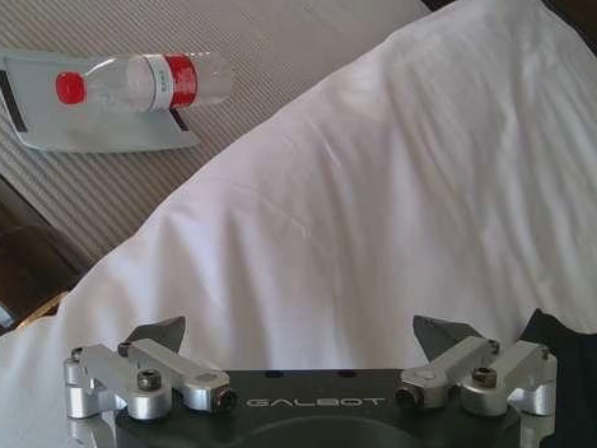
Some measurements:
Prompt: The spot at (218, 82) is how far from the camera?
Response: 60.5 cm

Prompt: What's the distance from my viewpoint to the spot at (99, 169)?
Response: 49.6 cm

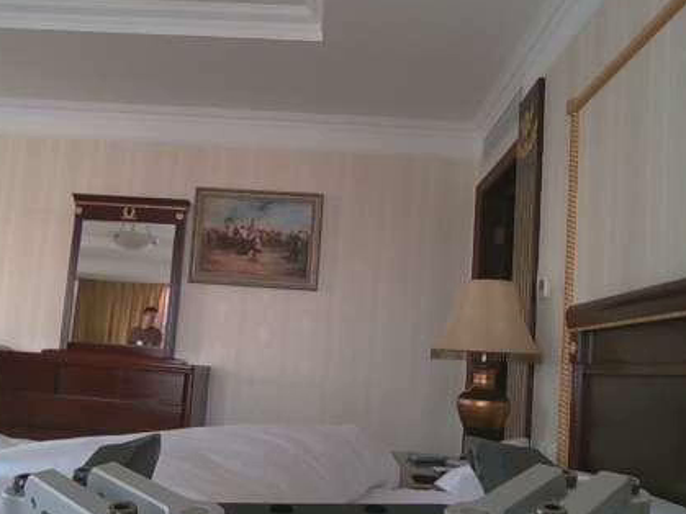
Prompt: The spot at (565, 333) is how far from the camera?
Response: 233.2 cm

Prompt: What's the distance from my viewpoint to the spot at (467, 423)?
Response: 252.4 cm

